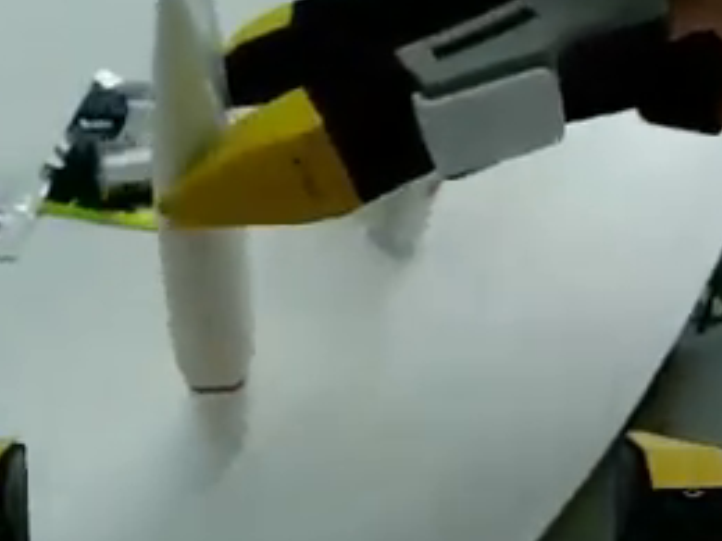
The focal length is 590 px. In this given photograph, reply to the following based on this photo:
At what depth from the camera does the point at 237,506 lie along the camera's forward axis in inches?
8.70

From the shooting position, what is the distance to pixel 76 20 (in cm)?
46.9

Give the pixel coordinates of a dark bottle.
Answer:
(95, 140)

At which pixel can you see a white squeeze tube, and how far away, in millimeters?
(209,303), 178 millimeters

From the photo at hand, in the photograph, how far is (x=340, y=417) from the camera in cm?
26.4

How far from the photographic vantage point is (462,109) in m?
0.121

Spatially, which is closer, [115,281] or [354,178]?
[354,178]

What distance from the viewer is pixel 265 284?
0.309 metres

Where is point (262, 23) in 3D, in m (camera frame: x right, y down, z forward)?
(-0.031, -0.079, 0.175)

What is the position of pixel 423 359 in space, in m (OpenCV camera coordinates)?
(0.032, 0.046, 0.300)

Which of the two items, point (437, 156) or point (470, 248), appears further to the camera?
point (470, 248)

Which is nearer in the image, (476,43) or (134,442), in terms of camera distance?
(476,43)

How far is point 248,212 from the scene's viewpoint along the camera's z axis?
0.451 feet

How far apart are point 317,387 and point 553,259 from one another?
19.9 cm

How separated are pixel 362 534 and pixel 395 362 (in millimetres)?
94

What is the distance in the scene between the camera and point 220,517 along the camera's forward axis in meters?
0.215

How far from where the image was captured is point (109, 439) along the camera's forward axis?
8.82 inches

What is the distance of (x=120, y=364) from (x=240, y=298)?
10.2 centimetres

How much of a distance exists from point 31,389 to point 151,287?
0.277 feet
